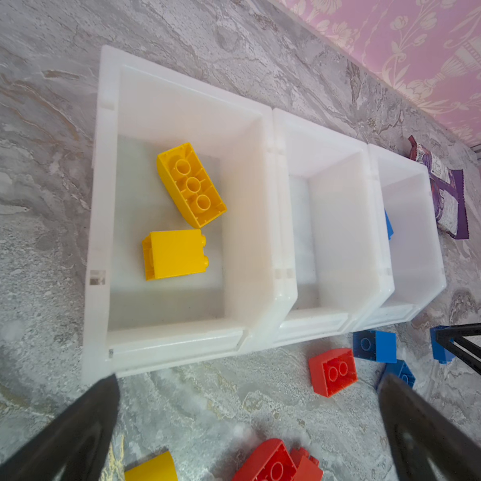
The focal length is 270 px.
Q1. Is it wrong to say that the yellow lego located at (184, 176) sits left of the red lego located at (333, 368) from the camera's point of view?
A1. no

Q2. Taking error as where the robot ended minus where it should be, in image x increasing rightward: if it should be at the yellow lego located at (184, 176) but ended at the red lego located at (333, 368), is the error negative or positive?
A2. positive

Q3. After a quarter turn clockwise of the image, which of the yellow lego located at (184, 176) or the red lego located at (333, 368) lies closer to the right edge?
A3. the yellow lego

